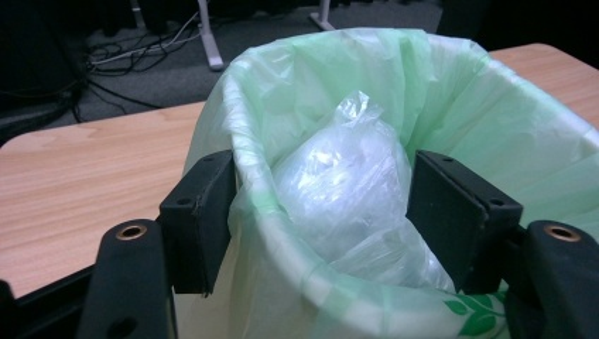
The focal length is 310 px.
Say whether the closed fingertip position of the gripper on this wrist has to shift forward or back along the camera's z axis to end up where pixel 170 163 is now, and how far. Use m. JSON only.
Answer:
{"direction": "forward", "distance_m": 0.181}

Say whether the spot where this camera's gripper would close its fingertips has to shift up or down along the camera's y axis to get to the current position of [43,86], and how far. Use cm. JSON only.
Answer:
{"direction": "up", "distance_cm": 31.3}

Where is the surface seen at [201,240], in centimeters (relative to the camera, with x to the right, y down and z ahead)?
(-2.3, 1.7, 7.2)

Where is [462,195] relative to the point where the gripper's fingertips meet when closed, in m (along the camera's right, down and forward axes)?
(0.032, 0.005, -0.034)

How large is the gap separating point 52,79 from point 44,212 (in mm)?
1227

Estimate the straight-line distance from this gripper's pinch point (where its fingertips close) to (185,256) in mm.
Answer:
57

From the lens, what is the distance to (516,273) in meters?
0.068

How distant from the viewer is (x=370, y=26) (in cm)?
203.5

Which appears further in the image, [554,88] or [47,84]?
[47,84]

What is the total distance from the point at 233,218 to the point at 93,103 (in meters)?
1.552

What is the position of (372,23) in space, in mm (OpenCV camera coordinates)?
(493, -994, 2070)

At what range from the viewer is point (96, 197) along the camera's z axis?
26.1cm

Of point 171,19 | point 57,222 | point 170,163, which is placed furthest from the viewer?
point 171,19

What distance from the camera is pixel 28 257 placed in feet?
0.728

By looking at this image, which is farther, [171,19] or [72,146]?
[171,19]

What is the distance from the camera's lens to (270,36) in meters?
1.857

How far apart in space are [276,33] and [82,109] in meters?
1.143

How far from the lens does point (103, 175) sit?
0.907ft

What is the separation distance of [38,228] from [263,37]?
5.944 feet

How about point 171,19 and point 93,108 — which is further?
point 171,19

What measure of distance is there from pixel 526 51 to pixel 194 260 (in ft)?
2.141

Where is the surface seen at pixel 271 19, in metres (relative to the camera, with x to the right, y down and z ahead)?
(-0.182, -0.995, 2.015)

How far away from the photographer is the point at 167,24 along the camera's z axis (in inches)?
71.06

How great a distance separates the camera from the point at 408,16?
219.4cm

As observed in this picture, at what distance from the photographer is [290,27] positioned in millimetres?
1956

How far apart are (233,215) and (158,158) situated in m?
0.235

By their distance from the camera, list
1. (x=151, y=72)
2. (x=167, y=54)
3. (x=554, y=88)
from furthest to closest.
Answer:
(x=167, y=54), (x=151, y=72), (x=554, y=88)
